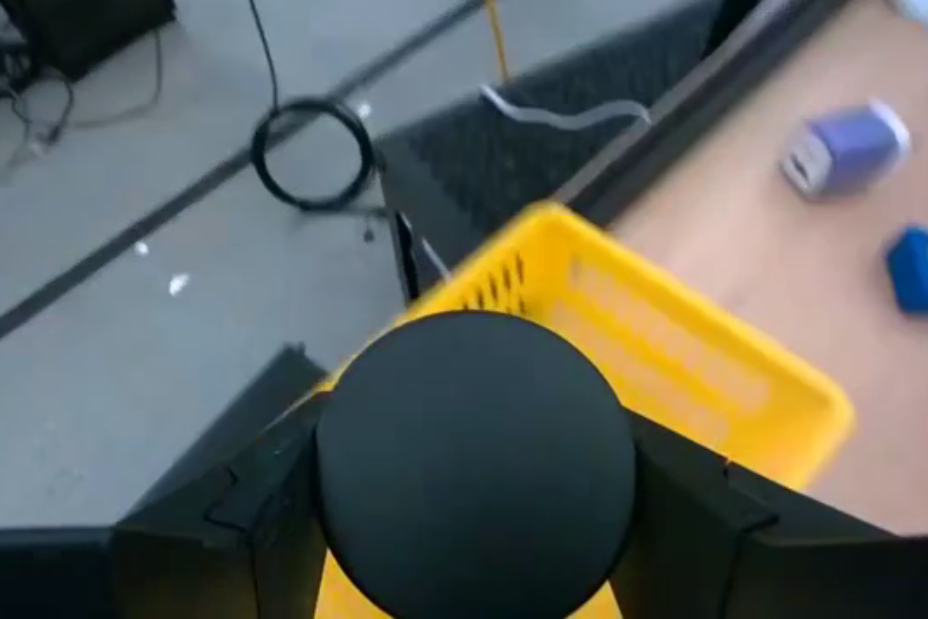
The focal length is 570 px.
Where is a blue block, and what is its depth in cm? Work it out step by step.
Location: (921, 251)
Edges: (918, 228), (918, 312)
Span in pixels = 312 − 228 = 84 px
Real span ≈ 3.5 cm
Depth = focal length × real span ÷ span in pixels = 570 × 3.5 ÷ 84 = 23.8 cm
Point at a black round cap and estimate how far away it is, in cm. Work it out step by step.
Location: (477, 444)
Edges: (318, 465), (633, 465)
Span in pixels = 633 − 318 = 315 px
Real span ≈ 4.3 cm
Depth = focal length × real span ÷ span in pixels = 570 × 4.3 ÷ 315 = 7.8 cm
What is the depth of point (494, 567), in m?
0.072
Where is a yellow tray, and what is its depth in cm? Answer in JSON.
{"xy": [697, 372], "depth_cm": 18.9}
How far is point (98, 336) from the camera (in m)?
1.294
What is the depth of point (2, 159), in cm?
168.2
